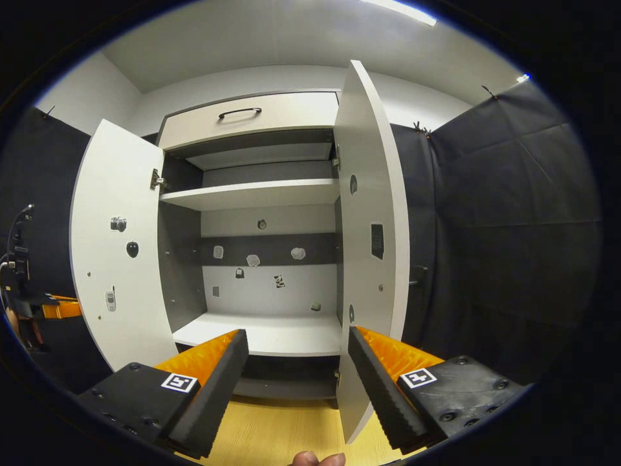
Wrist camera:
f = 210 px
- Checking: how far is the open shoe cabinet at pixel 261,193 from my camera right now?
- 523 millimetres
- What's the depth of the drawer at pixel 248,120 in this frame?
- 438 millimetres
- Give me the direct distance from the drawer at pixel 248,120 to the open shoe cabinet at pixel 261,193.
- 229 millimetres
- What's the distance to the spot at pixel 404,228 from the camera position?
- 179 millimetres
- If I'm looking through this camera, how far away is the spot at pixel 271,167?
- 734 millimetres
- What's the depth to the spot at pixel 299,364?
- 551 millimetres
